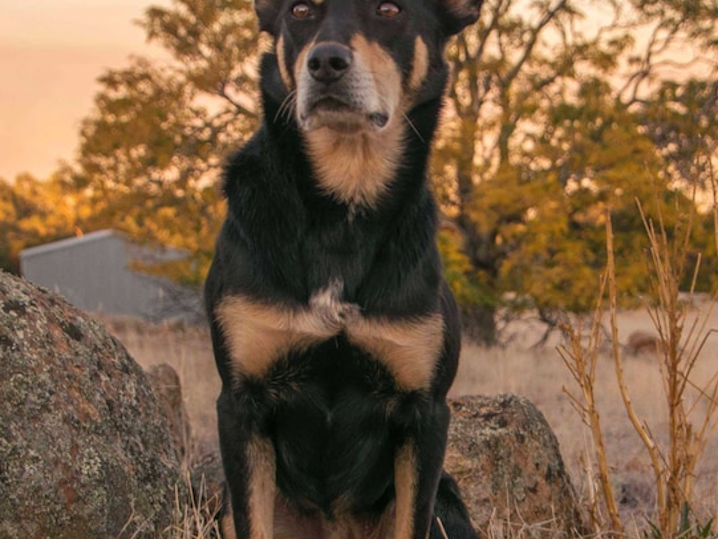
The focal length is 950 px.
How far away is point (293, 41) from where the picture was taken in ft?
10.9

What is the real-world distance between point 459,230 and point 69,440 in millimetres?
14154

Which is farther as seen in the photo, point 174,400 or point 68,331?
point 174,400

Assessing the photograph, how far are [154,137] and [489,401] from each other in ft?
43.1

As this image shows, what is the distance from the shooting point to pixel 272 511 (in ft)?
10.2

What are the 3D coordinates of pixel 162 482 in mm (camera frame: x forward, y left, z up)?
(4218, 869, -942)

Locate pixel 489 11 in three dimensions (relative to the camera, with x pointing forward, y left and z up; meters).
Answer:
(18.36, -2.51, 4.98)

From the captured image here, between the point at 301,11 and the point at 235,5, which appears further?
the point at 235,5

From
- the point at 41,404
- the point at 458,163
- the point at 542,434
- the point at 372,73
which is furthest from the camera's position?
the point at 458,163

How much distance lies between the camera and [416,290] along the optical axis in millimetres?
3163

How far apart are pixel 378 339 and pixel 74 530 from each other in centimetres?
150

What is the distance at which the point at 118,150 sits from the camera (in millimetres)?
17280

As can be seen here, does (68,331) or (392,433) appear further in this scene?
(68,331)

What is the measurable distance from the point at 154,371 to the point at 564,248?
10.8m

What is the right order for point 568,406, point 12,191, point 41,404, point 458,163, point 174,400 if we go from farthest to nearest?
point 12,191
point 458,163
point 568,406
point 174,400
point 41,404

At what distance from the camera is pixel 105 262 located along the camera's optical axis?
28079mm

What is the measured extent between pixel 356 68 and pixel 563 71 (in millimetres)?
15411

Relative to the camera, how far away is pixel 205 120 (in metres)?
17.2

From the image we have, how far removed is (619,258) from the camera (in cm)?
1665

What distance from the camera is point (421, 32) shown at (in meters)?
3.43

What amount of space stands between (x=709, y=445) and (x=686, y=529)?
532 centimetres

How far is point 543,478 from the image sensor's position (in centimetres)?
470

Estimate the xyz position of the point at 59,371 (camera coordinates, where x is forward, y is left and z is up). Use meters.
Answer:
(3.85, 1.22, -0.41)
